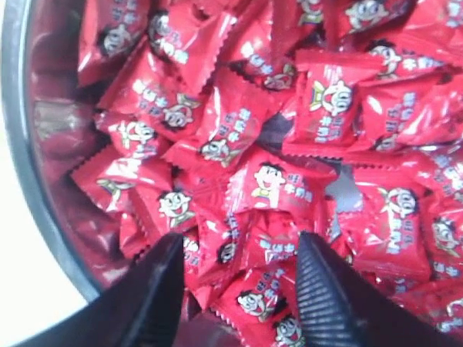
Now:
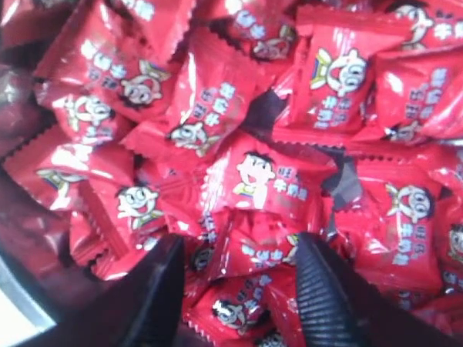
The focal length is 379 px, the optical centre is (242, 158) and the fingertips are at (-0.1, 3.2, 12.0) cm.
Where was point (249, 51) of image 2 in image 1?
[260, 84]
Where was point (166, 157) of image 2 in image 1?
[197, 168]
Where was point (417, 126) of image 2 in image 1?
[396, 138]
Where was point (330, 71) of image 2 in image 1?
[324, 97]
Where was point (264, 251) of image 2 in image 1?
[279, 245]
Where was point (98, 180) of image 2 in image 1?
[144, 187]
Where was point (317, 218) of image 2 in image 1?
[322, 217]
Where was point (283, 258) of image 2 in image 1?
[294, 250]
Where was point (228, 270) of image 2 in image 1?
[249, 262]
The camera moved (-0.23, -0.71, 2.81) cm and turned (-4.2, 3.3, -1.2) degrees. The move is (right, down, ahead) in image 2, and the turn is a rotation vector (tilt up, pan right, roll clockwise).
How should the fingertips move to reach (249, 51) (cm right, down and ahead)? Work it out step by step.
Same point in image 1: (260, 84)
Lens distortion: small
Without the rotation = (260, 84) rotated by (4.2, -3.3, 1.2) degrees = (240, 55)
Disparity in x = 240 - 249 = -9 px, too small to triangulate
Depth ≈ 10.8 cm
Right of the camera = (x - centre x) · depth / focal length = (249 - 242) · 10.8 / 379 = 0.2 cm
Down from the camera = (y - centre y) · depth / focal length = (51 - 158) · 10.8 / 379 = -3.0 cm
Offset = (right, down, depth) - fingertips = (0.2, -3.0, 10.8) - (-0.1, 3.2, 12.0) = (0.3, -6.2, -1.2) cm
Would the fingertips close on that exact spot? no
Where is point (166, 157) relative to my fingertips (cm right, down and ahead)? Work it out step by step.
Same point in image 1: (197, 168)
Lens distortion: small
Without the rotation = (197, 168) rotated by (4.2, -3.3, 1.2) degrees = (175, 139)
Disparity in y = 139 - 157 = -18 px
Pixels from centre = 139 - 158 = -19 px
Depth = (focal length · move down - pixels from centre · move ahead) / disparity = (379 · (-0.71) - (-19) · 2.81) / (-18) = (-269.09 - (-53.39)) / (-18) = -215.7 / (-18) = 12.0 cm
Right of the camera = (x - centre x) · depth / focal length = (166 - 242) · 12.0 / 379 = -2.4 cm
Down from the camera = (y - centre y) · depth / focal length = (157 - 158) · 12.0 / 379 = 0.0 cm
Offset = (right, down, depth) - fingertips = (-2.4, 0.0, 12.0) - (-0.1, 3.2, 12.0) = (-2.3, -3.2, 0.0) cm
Would the fingertips close on that exact spot? no
